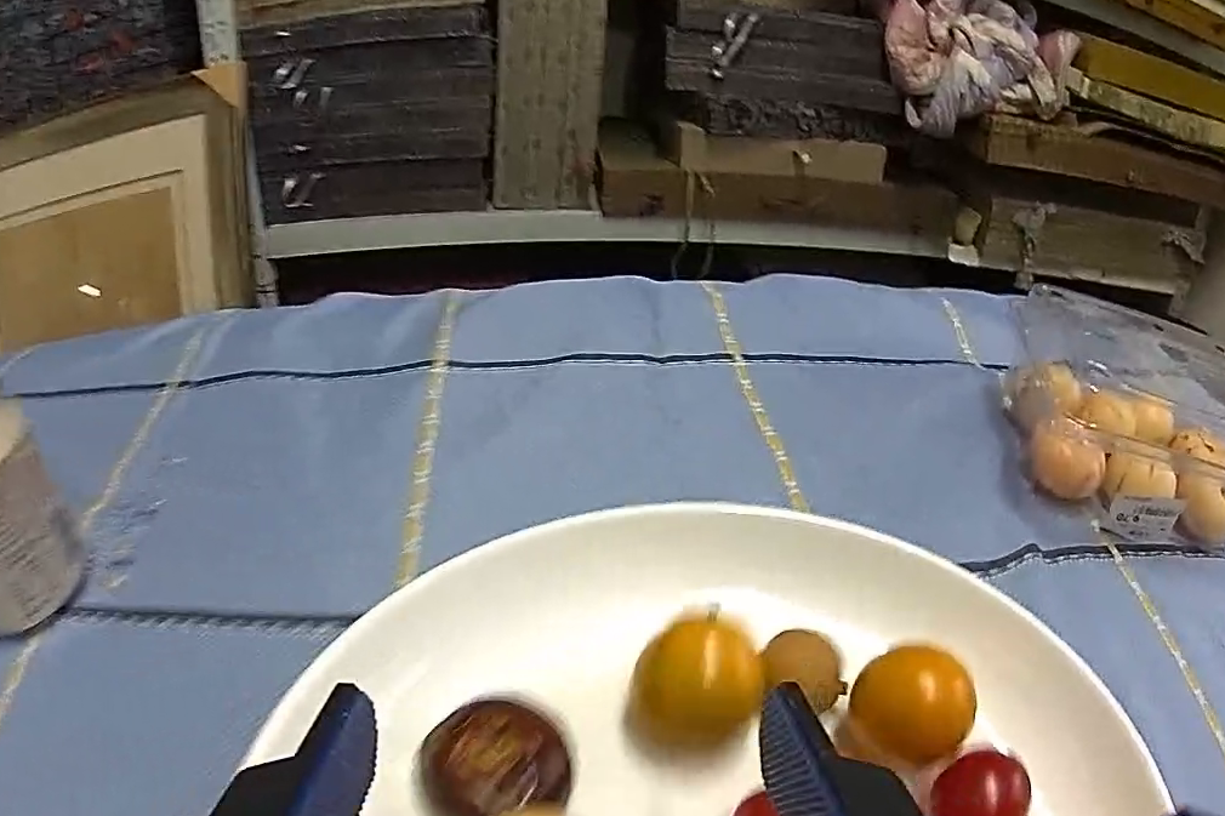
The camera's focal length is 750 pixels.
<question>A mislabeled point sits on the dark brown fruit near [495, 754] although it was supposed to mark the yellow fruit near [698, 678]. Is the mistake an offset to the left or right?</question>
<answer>left</answer>
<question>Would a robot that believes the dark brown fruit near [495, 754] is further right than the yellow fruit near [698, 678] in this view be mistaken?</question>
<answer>yes</answer>
